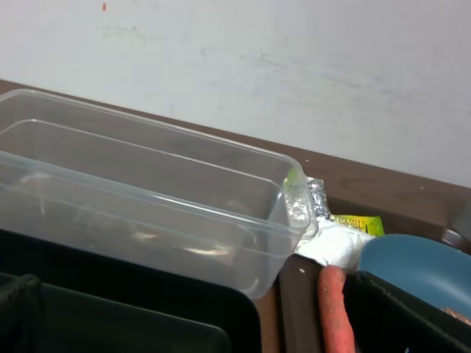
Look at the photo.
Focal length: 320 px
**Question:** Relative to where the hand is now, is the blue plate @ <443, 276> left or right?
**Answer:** The answer is right.

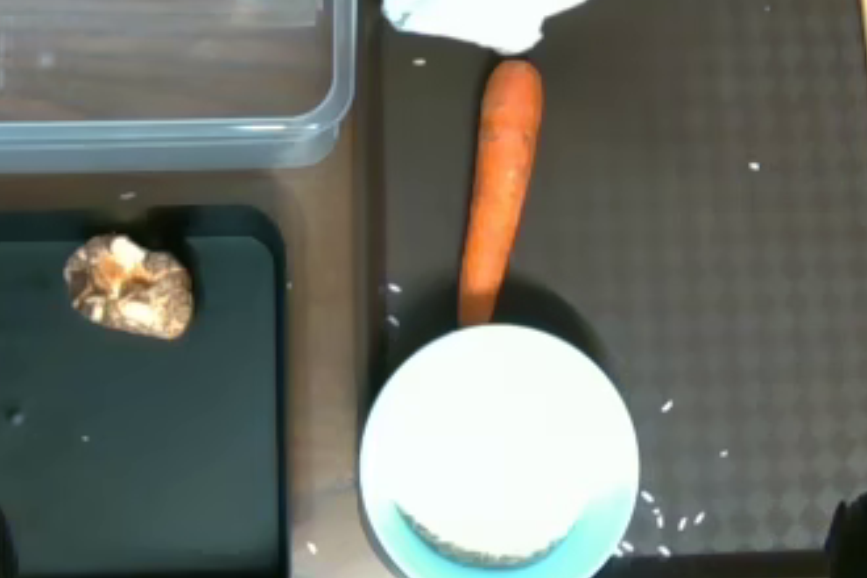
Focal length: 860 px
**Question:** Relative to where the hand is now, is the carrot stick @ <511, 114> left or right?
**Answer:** The answer is right.

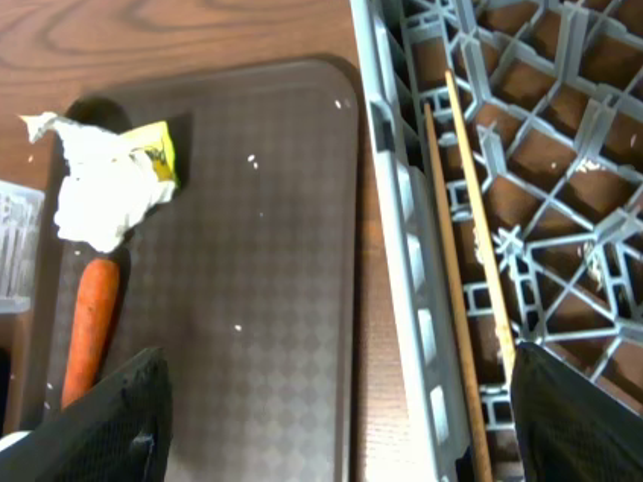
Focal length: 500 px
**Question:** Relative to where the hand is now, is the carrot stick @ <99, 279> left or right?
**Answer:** The answer is left.

